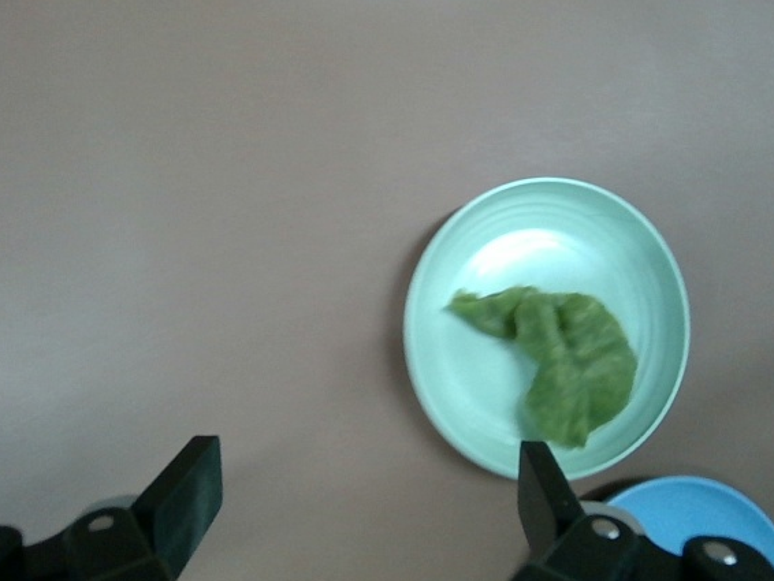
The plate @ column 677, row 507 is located 30.7 cm from the end effector's fingertips.
